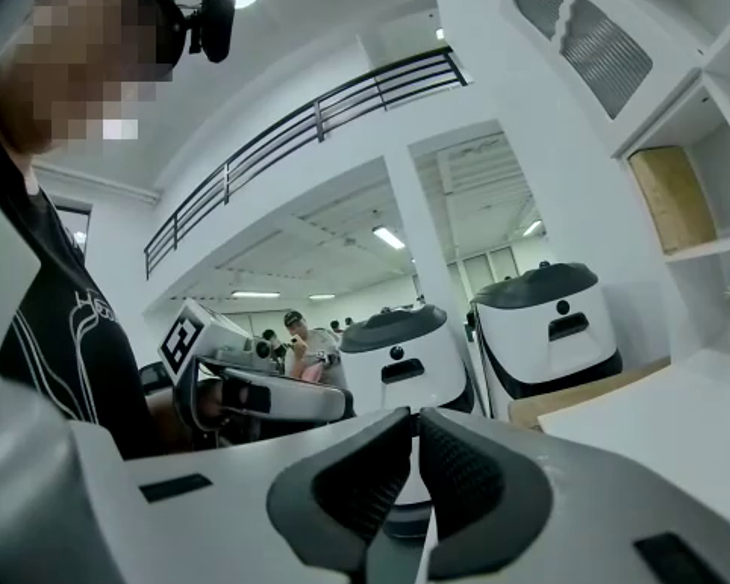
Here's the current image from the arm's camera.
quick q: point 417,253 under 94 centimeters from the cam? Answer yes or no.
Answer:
no
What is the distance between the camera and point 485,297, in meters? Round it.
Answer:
From the lens, point 485,297 is about 0.88 meters away.
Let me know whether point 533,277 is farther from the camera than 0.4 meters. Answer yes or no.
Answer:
yes
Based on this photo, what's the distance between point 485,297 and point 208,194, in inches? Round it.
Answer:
A string stretched from point 485,297 to point 208,194 would measure 150 inches.
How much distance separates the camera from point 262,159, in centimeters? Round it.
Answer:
Point 262,159 lies at roughly 254 centimeters from the camera.
